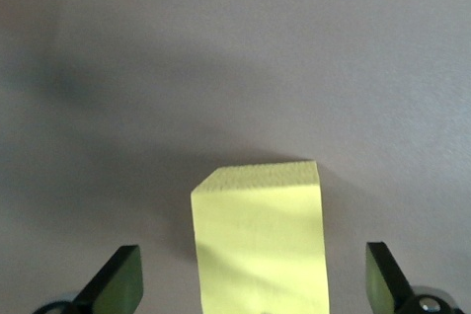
Query: My fingers vs the yellow block at (261, 242): how far apart, left to right? Answer in inches.
Result: right by 0.1 in
Query: How far does the TCP still need to travel forward to reach the level of the yellow block at (261, 242)? Answer in inches.
Result: ~0.3 in
